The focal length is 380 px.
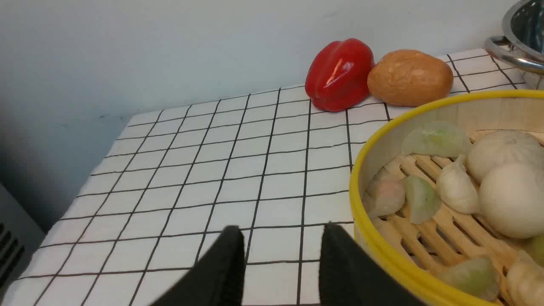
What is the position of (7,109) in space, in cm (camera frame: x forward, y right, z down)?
(62.6, -43.2, -7.9)

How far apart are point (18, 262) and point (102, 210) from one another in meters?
0.35

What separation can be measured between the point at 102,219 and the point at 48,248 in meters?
0.06

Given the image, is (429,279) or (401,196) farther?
(401,196)

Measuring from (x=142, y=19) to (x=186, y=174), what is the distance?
23.9 cm

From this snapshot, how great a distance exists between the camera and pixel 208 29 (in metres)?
0.53

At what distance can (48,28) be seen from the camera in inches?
21.38

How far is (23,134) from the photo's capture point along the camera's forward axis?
25.76 inches

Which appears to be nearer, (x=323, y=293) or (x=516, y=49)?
(x=323, y=293)

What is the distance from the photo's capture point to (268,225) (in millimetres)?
352

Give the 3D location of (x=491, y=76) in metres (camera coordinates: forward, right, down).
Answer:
(0.466, 0.263, -0.098)

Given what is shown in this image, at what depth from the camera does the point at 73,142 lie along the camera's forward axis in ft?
2.16

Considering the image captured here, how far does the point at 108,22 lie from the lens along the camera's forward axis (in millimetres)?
534

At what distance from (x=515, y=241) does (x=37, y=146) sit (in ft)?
2.32

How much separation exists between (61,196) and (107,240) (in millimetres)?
419

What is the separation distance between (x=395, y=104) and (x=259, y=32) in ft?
0.70

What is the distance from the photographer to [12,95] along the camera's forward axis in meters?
0.61

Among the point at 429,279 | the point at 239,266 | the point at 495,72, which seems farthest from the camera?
the point at 495,72

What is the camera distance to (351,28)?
0.52m

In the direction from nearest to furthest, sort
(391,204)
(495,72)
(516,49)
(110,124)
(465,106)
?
(391,204), (465,106), (516,49), (495,72), (110,124)

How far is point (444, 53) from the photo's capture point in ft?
1.76

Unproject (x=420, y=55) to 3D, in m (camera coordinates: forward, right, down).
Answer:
(0.429, 0.163, -0.115)

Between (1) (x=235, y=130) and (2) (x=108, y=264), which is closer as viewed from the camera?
(2) (x=108, y=264)
